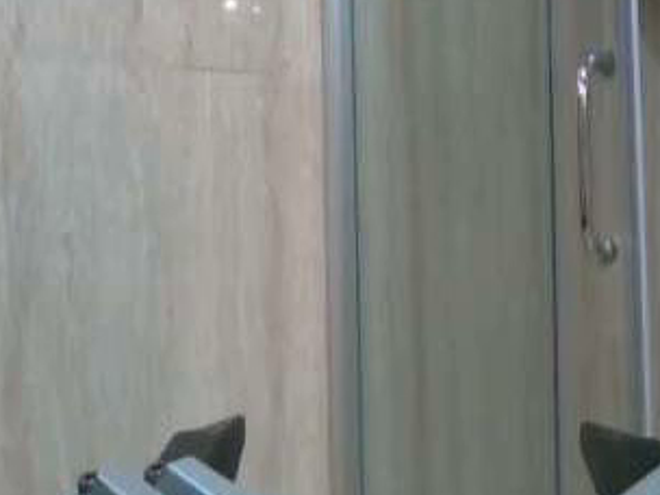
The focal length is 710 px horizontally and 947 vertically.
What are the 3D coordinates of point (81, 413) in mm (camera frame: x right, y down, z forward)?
(-297, 149, 879)

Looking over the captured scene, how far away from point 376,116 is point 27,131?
1.476ft

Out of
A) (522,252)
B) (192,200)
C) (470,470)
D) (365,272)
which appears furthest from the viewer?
(365,272)

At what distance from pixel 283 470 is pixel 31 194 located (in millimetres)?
436

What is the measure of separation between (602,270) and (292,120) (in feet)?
1.579

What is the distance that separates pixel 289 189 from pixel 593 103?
456 mm

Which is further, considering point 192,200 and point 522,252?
point 192,200

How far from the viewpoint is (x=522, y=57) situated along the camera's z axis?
0.761m

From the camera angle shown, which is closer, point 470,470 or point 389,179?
point 470,470

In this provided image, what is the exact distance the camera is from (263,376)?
1000 millimetres

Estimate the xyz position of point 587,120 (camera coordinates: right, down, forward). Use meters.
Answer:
(0.259, -0.096, 0.693)

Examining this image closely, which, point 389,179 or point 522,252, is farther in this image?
point 389,179

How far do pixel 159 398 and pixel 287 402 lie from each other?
185mm

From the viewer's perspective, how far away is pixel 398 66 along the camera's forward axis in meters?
0.974

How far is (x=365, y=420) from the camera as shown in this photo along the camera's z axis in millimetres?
1028

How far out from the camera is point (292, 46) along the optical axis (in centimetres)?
101.1

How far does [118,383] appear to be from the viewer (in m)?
0.899

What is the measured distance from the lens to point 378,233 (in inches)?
39.71

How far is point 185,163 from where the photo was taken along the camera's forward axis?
0.934 meters

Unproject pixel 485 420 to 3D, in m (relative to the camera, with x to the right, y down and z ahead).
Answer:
(0.183, 0.151, 0.828)

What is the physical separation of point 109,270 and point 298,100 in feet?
1.028

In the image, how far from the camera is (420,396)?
0.940 m

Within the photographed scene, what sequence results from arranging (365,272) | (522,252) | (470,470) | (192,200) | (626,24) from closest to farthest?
(626,24) < (522,252) < (470,470) < (192,200) < (365,272)
